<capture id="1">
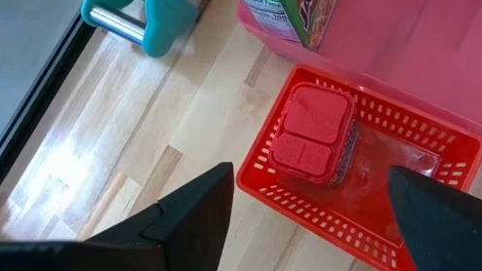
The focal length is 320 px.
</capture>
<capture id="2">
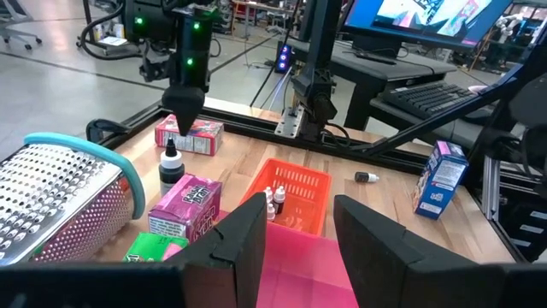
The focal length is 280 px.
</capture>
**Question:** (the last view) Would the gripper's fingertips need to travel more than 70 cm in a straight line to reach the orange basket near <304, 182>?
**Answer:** No

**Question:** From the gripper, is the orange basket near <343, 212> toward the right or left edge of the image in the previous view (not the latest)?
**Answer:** right

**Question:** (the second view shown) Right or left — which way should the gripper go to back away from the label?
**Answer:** left

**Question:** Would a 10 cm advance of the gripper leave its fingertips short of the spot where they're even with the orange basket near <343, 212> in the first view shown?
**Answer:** Yes

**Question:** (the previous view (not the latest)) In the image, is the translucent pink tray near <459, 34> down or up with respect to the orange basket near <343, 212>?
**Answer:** up

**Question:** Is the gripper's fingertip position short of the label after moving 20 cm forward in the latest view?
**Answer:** Yes

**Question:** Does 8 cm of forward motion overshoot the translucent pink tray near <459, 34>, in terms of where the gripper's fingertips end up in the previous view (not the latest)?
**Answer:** No

